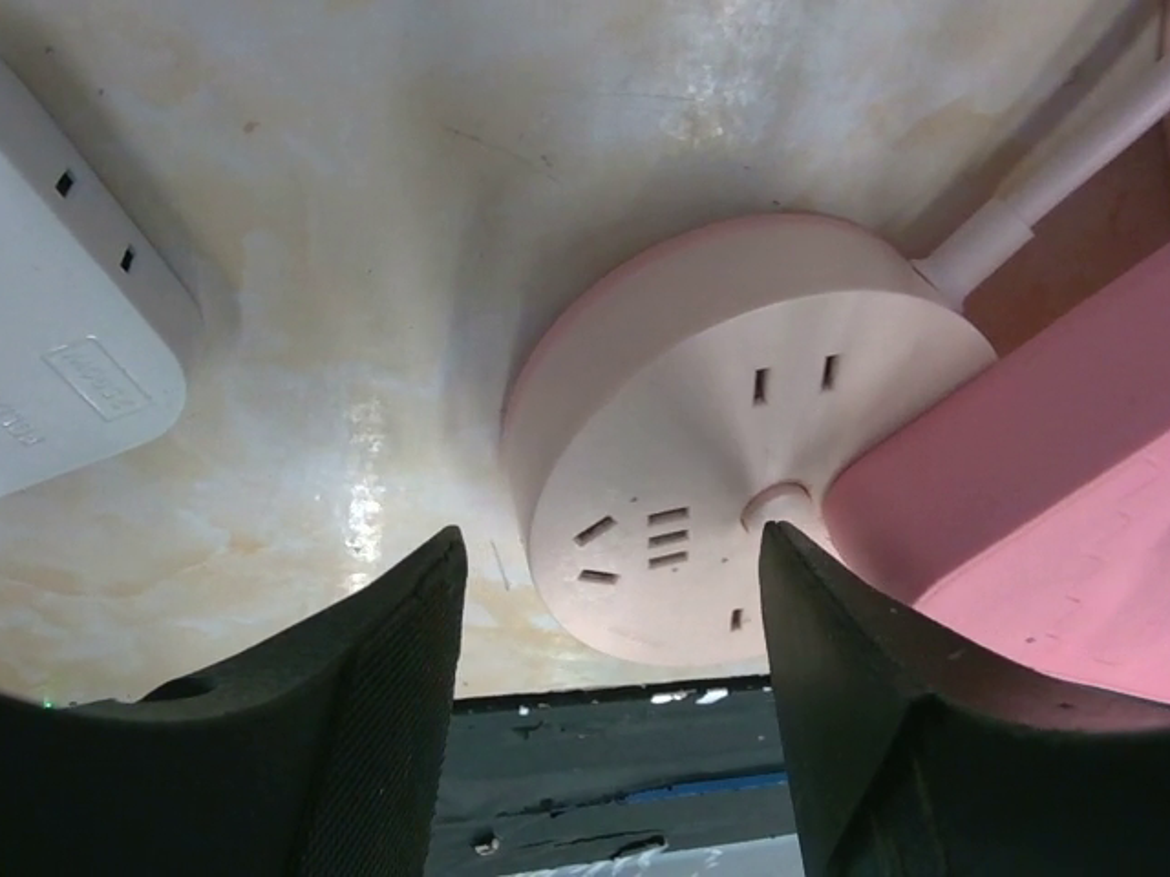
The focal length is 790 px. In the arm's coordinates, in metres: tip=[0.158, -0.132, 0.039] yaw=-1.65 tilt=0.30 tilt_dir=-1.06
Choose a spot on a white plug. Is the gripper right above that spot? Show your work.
White plug: pixel (15, 320)
Spot straight below the gripper: (617, 540)
Gap right in the image ≈ -0.083 m
Gap up in the image ≈ 0.053 m
Image right, in the arm's axes = (cos(yaw), sin(yaw)) = (cos(-1.65), sin(-1.65)) = (-0.079, -0.997)
Image up, in the arm's axes = (-sin(yaw), cos(yaw)) = (0.997, -0.079)
Move = gap right · image right + gap up · image up = -0.083 · (-0.079, -0.997) + 0.053 · (0.997, -0.079) = (0.059, 0.079) m
Goal = tip + move = (0.158, -0.132) + (0.059, 0.079) = (0.217, -0.053) m
Length of the move = √(0.059² + 0.079²) = 0.099 m
Lined up (within 0.02 m)? 0.099 ≥ 0.02, so no
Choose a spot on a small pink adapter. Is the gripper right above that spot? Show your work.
Small pink adapter: pixel (1114, 510)
Spot straight below the gripper: (617, 540)
Gap right in the image ≈ 0.079 m
Gap up in the image ≈ 0.017 m
Image right, in the arm's axes = (cos(yaw), sin(yaw)) = (cos(-1.65), sin(-1.65)) = (-0.079, -0.997)
Image up, in the arm's axes = (-sin(yaw), cos(yaw)) = (0.997, -0.079)
Move = gap right · image right + gap up · image up = 0.079 · (-0.079, -0.997) + 0.017 · (0.997, -0.079) = (0.011, -0.080) m
Goal = tip + move = (0.158, -0.132) + (0.011, -0.080) = (0.169, -0.212) m
Length of the move = √(0.011² + (-0.080)²) = 0.081 m
Lined up (within 0.02 m)? 0.081 ≥ 0.02, so no
